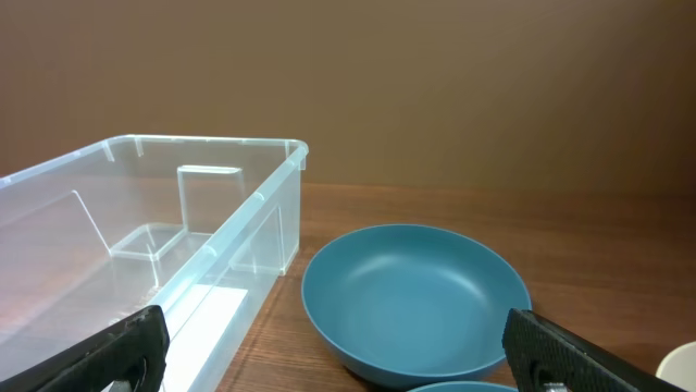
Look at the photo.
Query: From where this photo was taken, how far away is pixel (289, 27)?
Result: Roughly 532 millimeters.
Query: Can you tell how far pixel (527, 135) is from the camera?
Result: Roughly 556 millimeters.
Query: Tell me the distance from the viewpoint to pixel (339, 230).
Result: Roughly 502 millimeters.
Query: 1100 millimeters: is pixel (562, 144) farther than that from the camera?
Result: No.
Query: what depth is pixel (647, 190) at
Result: Roughly 569 millimeters.
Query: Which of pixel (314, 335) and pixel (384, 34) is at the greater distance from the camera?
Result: Pixel (384, 34).
